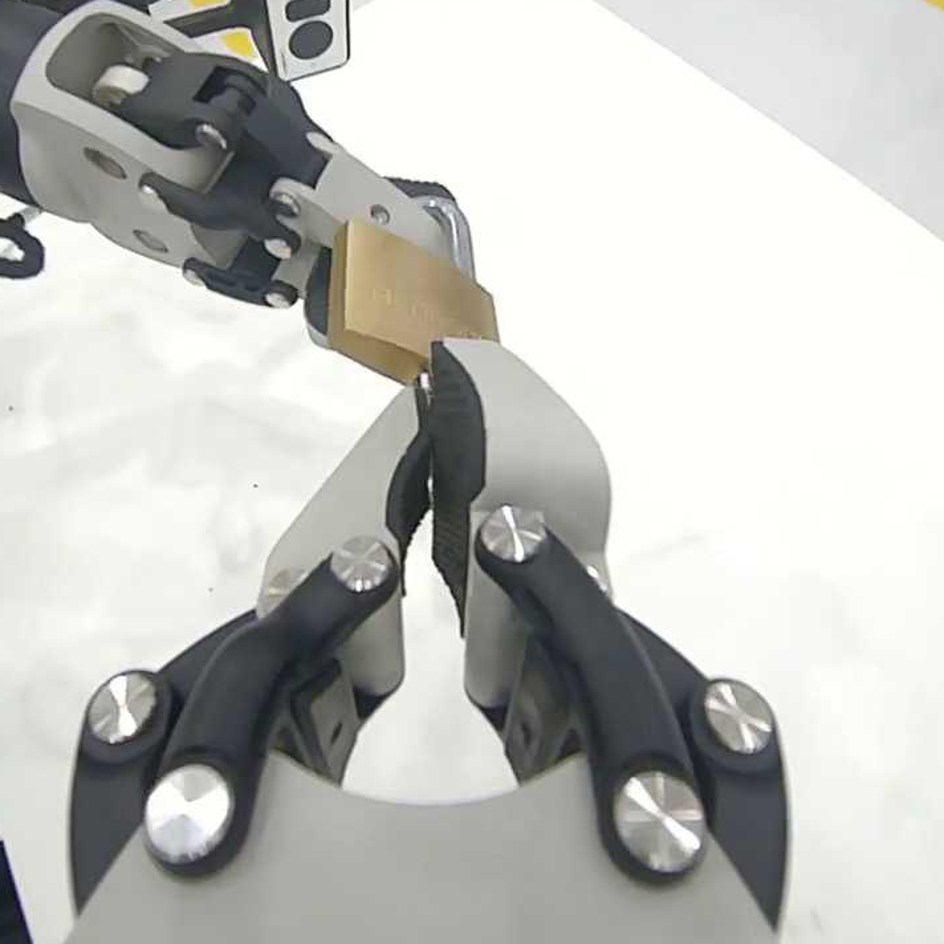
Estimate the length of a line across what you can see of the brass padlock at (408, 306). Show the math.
Physical size: about 3.8 cm
Edges: (379, 373), (432, 253)
Size in the image = sqrt((432 - 379)^2 + (373 - 253)^2) = 131 px
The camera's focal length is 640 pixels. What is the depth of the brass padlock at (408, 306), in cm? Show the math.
Distance = focal length * physical size / size in the image = 640 * 3.8 / 131 = 18.6 cm
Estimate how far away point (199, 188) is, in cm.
16.1
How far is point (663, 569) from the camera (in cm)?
30.1
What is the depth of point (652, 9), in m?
1.67
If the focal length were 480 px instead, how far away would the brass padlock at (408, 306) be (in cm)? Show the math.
Distance = focal length * physical size / size in the image = 480 * 3.8 / 131 = 13.9 cm
